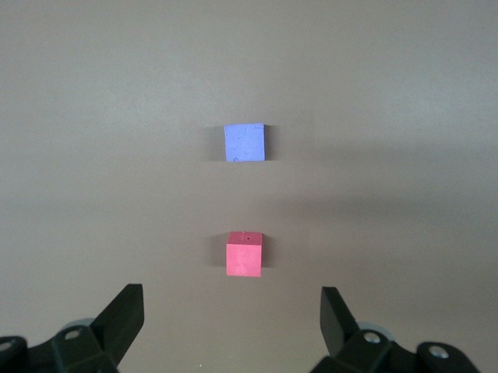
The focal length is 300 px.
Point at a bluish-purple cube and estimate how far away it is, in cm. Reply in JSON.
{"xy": [245, 143], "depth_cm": 47.7}
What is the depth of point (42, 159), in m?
0.559
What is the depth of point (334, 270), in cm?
57.9
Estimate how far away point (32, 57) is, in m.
0.521
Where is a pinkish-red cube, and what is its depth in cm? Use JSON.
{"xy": [245, 253], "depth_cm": 51.9}
